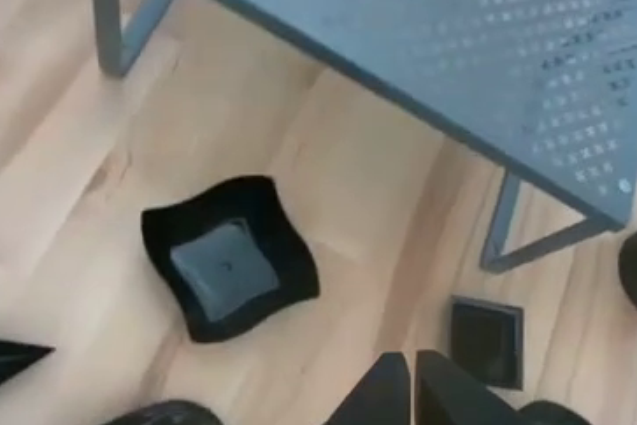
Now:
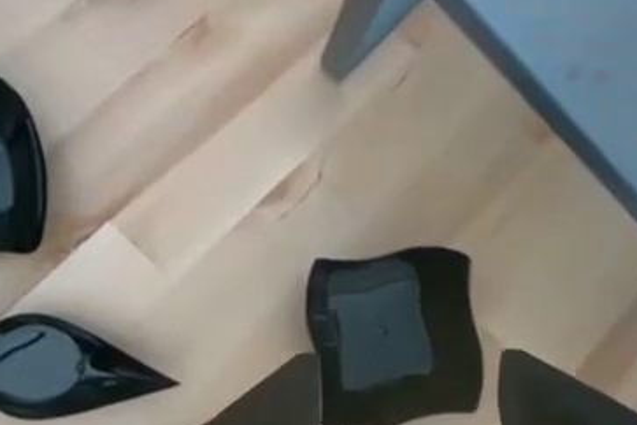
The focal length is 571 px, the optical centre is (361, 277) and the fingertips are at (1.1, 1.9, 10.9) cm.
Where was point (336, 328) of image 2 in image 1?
[186, 274]
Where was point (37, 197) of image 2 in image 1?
out of view
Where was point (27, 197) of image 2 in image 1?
out of view
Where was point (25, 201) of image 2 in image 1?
out of view
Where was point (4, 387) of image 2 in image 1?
out of view
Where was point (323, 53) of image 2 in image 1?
[98, 61]
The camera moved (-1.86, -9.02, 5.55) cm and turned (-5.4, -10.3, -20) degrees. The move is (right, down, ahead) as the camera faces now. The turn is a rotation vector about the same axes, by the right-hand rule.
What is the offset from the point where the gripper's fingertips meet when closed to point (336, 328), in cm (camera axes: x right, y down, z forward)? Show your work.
Match in image 1: (186, 274)
Lens distortion: small
Corrected for the turn = (186, 274) rotated by (5.4, 10.3, 20) degrees = (311, 181)
Disparity in y = 181 − 328 = -147 px
Pixels from centre = 181 − 277 = -96 px
Depth = (focal length × move down − pixels from centre × move ahead) / disparity = (571 × (-9.02) − (-96) × 5.55) / (-147) = (-5150.42 − (-532.8)) / (-147) = -4617.62 / (-147) = 31.4 cm
Right of the camera = (x − centre x) × depth / focal length = (336 − 361) × 31.4 / 571 = -1.4 cm
Down from the camera = (y − centre y) × depth / focal length = (328 − 277) × 31.4 / 571 = 2.8 cm
From the fingertips = (right, down, depth) − fingertips = (-1.4, 2.8, 31.4) − (1.1, 1.9, 10.9) = (-2.5, 0.9, 20.5) cm
Between the fingers? no
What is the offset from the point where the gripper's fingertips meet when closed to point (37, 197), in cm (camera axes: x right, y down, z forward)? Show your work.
Match in image 1: out of view, so can't triangulate
Estimated depth ≈ 26.2 cm
Right of the camera = (x − centre x) × depth / focal length = (37 − 361) × 26.2 / 571 = -14.9 cm
Down from the camera = (y − centre y) × depth / focal length = (197 − 277) × 26.2 / 571 = -3.7 cm
From the fingertips = (right, down, depth) − fingertips = (-14.9, -3.7, 26.2) − (1.1, 1.9, 10.9) = (-16.0, -5.6, 15.3) cm
Between the fingers? no
